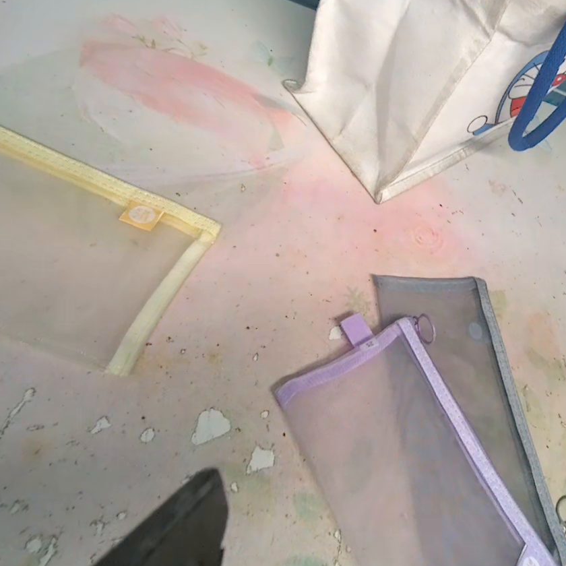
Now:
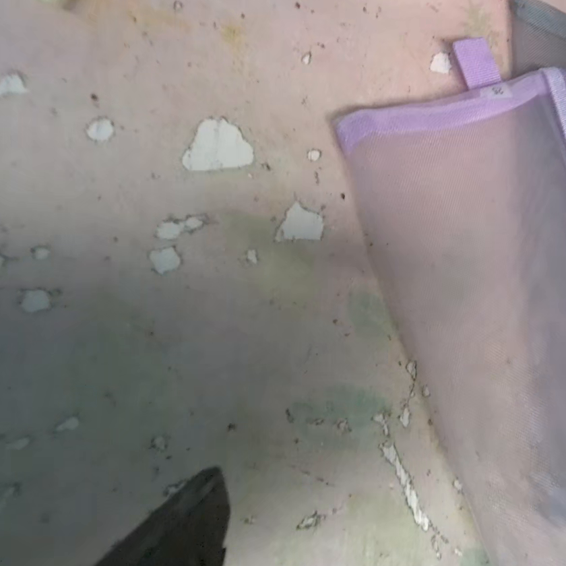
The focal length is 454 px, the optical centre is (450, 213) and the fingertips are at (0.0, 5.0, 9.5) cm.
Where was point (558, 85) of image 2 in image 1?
[408, 327]
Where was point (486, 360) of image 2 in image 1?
[386, 517]
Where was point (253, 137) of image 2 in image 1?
[229, 414]
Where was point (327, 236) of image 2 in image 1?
[277, 462]
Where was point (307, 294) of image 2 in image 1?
[268, 502]
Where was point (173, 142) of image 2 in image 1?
[186, 430]
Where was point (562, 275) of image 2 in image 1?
[430, 447]
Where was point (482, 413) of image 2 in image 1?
[388, 555]
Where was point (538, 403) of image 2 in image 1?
[422, 539]
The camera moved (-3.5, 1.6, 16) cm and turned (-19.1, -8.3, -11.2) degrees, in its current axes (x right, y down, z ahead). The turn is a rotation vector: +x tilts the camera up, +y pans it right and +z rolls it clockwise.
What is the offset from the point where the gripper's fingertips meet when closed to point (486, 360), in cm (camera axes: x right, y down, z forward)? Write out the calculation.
In image 1: (386, 517)
Lens distortion: small, but non-square pixels can throw off triangulation
Depth by eye ≈ 18.3 cm
Right of the camera ≈ 1.5 cm
Down from the camera ≈ 5.5 cm
Offset = (right, down, depth) - fingertips = (1.5, 5.5, 18.3) - (0.0, 5.0, 9.5) = (1.5, 0.5, 8.8) cm
Between the fingers? no
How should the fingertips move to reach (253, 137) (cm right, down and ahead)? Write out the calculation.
In image 1: (229, 414)
Lens distortion: small, but non-square pixels can throw off triangulation
Depth by eye ≈ 15.6 cm
Right of the camera = (x - centre x) × depth / focal length = (253 - 450) × 15.6 / 454 = -6.8 cm
Down from the camera = (y - centre y) × depth / focal length = (137 - 213) × 15.6 / 454 = -2.6 cm
Offset = (right, down, depth) - fingertips = (-6.8, -2.6, 15.6) - (0.0, 5.0, 9.5) = (-6.8, -7.6, 6.1) cm
Between the fingers? no
